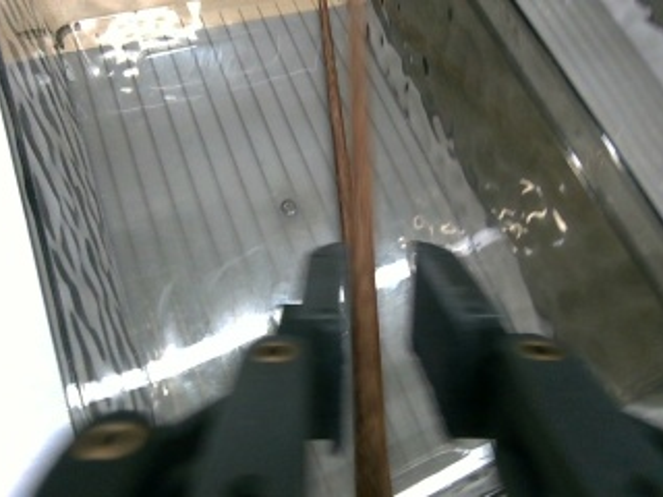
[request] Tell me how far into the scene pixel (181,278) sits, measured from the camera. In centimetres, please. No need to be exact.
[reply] Approximately 18 centimetres.
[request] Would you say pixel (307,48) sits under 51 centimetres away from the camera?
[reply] Yes.
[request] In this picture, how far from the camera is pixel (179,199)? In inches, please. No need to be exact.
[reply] Approximately 8 inches.
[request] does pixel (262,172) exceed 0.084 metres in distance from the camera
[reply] Yes.
